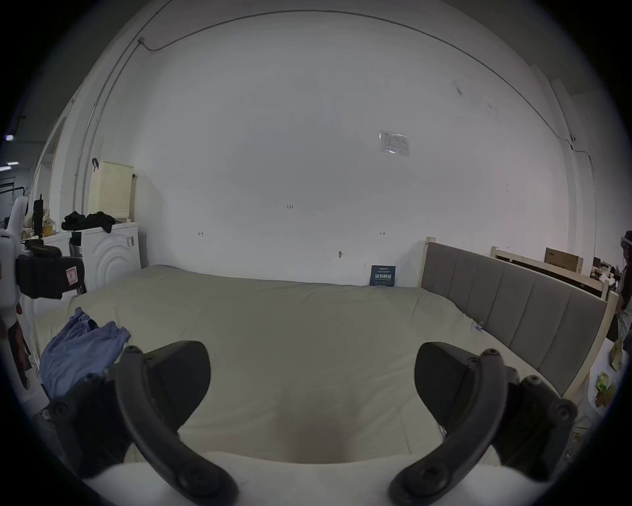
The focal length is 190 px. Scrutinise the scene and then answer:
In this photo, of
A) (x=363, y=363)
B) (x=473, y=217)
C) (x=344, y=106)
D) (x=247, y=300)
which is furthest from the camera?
(x=473, y=217)

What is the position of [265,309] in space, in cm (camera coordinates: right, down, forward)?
(-21.3, 23.8, 75.2)

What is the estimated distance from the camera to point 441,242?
1188 millimetres

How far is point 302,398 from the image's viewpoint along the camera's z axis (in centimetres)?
34.4

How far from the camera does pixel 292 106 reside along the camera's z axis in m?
1.02

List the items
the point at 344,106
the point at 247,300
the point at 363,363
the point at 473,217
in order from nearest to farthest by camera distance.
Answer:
the point at 363,363 < the point at 247,300 < the point at 344,106 < the point at 473,217

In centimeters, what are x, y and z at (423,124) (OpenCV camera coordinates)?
(80.4, -97.1, 103.3)

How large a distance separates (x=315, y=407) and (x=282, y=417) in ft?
0.25

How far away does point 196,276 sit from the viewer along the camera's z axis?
1046 millimetres

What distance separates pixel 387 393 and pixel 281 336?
14.80 inches

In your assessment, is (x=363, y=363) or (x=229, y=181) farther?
(x=229, y=181)

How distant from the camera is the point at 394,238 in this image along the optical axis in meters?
1.18

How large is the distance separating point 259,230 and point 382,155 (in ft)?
3.14

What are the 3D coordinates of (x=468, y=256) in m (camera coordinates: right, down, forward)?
(0.740, 0.013, 0.710)

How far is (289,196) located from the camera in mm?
1133

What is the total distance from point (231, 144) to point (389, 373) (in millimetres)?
1476

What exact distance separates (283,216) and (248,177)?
0.36 meters

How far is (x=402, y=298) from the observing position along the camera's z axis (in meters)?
0.93

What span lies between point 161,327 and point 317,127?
1351 mm

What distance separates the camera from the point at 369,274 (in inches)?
48.11

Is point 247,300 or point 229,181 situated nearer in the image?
point 247,300

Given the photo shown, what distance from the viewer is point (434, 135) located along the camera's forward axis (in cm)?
104.8
